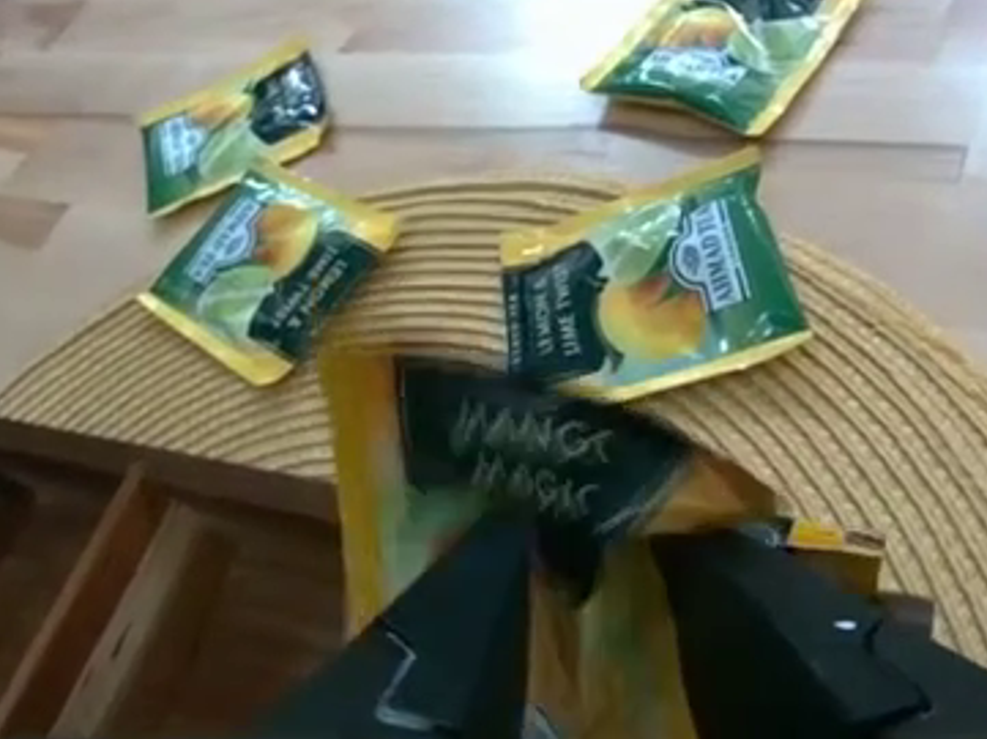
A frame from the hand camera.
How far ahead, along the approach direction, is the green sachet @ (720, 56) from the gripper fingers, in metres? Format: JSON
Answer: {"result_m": 0.192}
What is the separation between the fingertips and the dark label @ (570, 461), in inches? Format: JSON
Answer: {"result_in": 0.7}
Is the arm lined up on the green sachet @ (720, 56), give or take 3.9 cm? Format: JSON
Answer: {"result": false}
